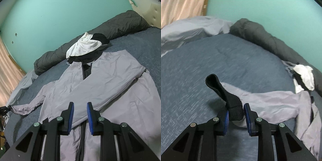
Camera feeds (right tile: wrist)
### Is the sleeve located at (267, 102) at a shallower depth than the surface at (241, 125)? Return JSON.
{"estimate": false}

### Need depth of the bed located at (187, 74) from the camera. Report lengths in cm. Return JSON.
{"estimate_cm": 25.3}

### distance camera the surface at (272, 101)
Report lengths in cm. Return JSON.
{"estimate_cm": 29.1}

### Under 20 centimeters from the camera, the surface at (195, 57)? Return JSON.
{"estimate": false}

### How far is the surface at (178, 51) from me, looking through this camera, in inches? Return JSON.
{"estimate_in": 12.2}

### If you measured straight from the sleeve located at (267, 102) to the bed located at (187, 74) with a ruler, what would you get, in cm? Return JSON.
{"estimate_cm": 34.8}

